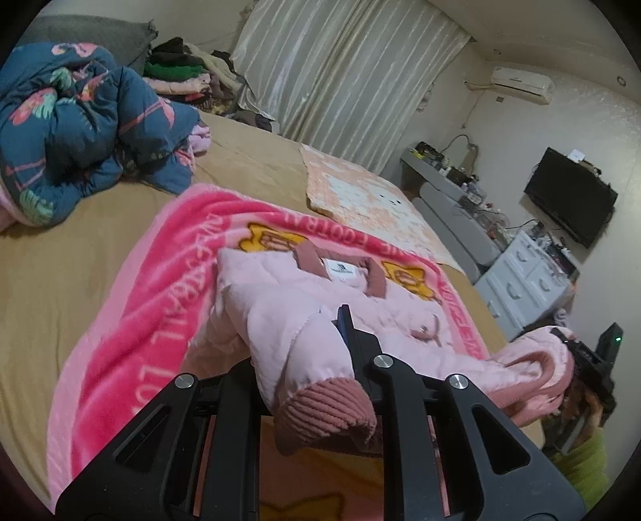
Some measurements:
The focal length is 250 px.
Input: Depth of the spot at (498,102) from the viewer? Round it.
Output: Roughly 1.8 m
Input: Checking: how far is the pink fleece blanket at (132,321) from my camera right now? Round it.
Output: Roughly 0.3 m
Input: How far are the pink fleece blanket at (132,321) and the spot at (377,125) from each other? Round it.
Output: Roughly 2.9 m
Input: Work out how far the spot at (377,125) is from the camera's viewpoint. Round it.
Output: Roughly 2.5 m
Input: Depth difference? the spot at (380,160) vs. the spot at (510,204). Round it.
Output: Roughly 1.0 m
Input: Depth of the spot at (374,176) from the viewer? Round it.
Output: Roughly 1.7 m
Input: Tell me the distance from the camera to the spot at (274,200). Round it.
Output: Roughly 0.8 m
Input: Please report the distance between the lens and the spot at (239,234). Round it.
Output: Roughly 0.5 m
